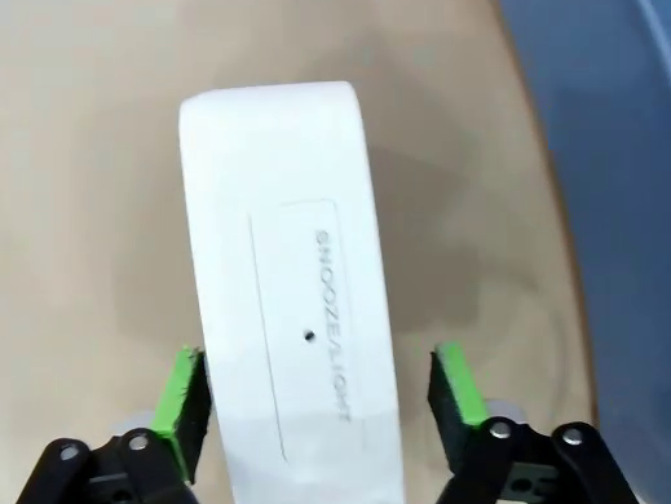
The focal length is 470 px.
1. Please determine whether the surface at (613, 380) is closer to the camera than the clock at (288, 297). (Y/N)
N
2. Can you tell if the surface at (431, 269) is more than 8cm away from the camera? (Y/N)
Y
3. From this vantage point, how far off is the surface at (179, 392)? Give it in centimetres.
Close to 12.0cm.
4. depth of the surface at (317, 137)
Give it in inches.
Depth: 4.4in.
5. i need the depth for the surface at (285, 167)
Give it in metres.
0.111m from the camera.
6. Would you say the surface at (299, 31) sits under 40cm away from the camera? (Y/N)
Y
